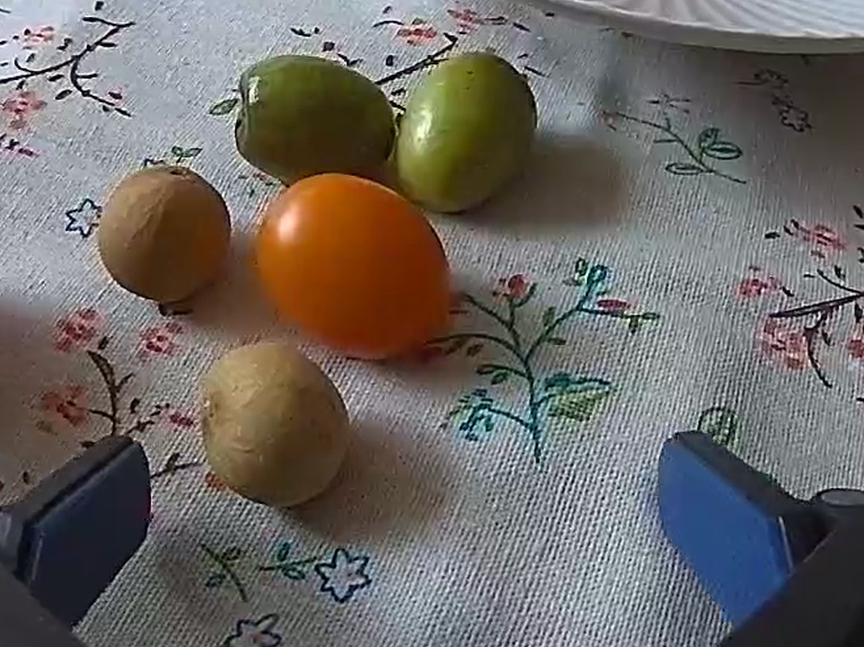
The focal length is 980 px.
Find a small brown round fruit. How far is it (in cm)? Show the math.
Pixel: (162, 239)
Opposite edges: (143, 297), (186, 170)
Span in pixels = sqrt((186 - 143)^2 + (297 - 170)^2) = 134 px
Actual span ≈ 2.5 cm
Distance = focal length * actual span / span in pixels = 980 * 2.5 / 134 = 18.3 cm
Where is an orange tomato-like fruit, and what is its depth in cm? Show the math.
Pixel: (352, 263)
Opposite edges: (266, 216), (447, 316)
Span in pixels = sqrt((447 - 266)^2 + (316 - 216)^2) = 207 px
Actual span ≈ 3.7 cm
Distance = focal length * actual span / span in pixels = 980 * 3.7 / 207 = 17.5 cm
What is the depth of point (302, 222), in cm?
17.0
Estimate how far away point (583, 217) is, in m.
0.199
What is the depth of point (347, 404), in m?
0.171
